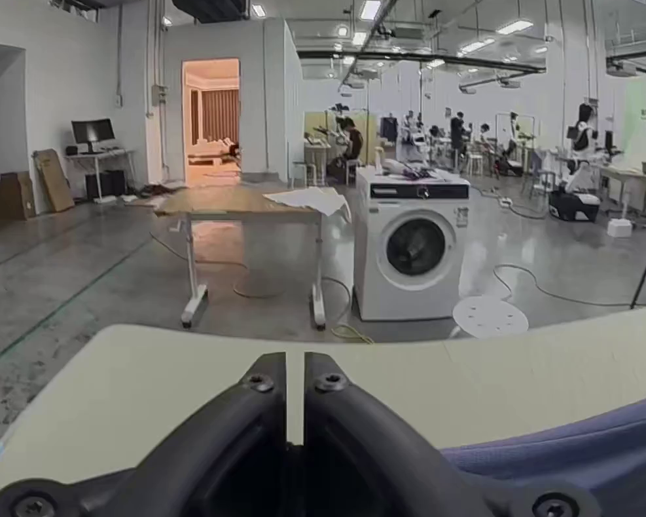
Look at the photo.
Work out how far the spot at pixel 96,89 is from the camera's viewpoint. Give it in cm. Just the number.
491.4
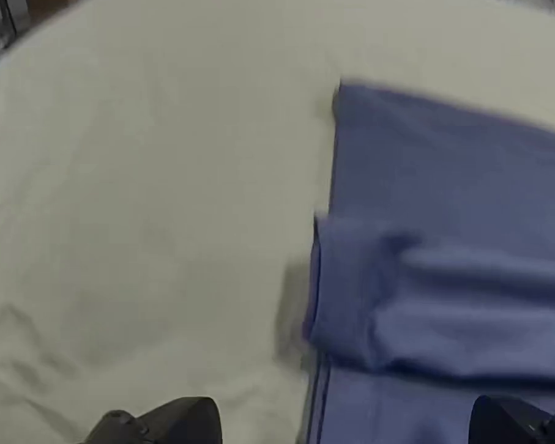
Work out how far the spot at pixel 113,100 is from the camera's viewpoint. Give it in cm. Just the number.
27.2
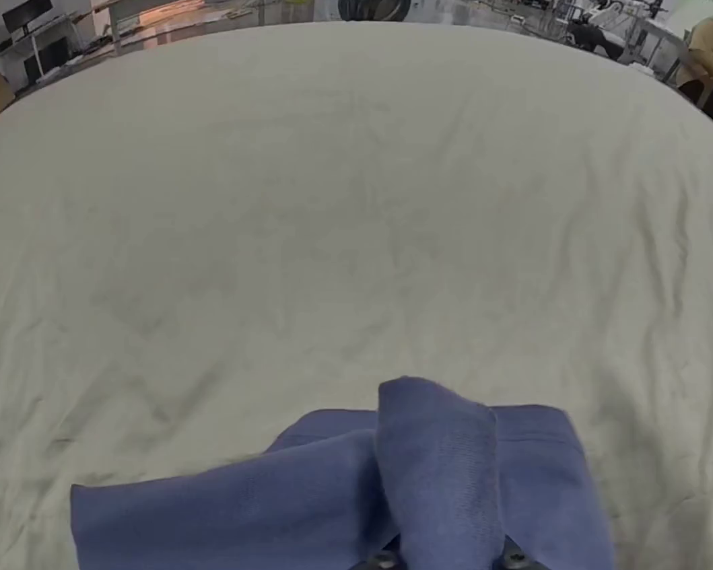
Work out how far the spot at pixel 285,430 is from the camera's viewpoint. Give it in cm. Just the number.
18.3
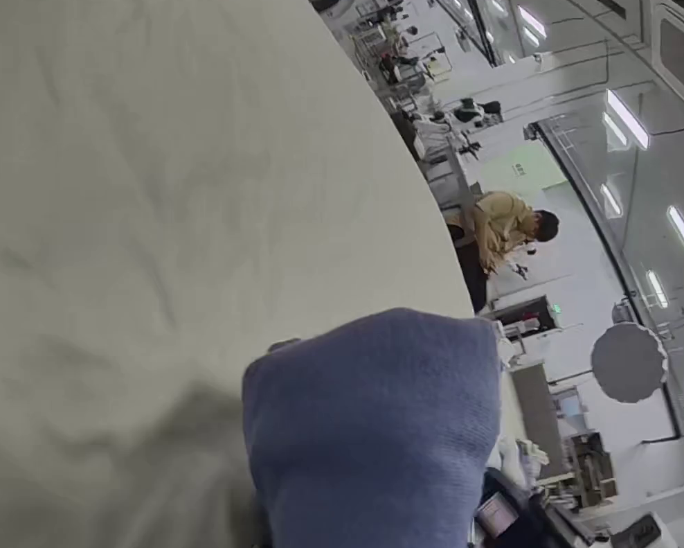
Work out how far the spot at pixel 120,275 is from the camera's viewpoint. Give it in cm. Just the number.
15.2
